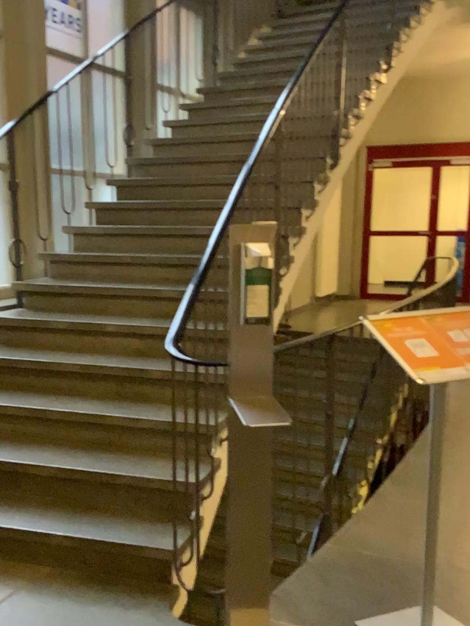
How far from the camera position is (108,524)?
2.99 m

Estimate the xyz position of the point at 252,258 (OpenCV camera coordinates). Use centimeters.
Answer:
(5, -16, 221)

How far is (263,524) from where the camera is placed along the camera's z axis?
7.64 ft

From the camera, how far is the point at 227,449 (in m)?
2.32

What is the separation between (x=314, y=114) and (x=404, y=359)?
2910mm

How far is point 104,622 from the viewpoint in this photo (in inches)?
99.2

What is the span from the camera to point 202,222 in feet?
15.7

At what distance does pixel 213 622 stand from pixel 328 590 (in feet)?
1.50

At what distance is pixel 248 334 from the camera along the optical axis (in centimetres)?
223

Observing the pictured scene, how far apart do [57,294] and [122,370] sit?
949 mm

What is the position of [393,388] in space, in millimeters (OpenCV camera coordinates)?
(793, 379, 3845)

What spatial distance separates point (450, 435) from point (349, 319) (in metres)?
1.66

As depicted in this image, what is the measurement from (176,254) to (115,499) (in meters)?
1.88

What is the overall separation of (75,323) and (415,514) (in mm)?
2071

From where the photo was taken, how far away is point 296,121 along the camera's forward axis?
4.78 m

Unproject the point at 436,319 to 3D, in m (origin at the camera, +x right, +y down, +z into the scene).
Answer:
(0.67, 0.02, 2.59)

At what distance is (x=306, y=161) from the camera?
15.6ft

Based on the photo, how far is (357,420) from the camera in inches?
138
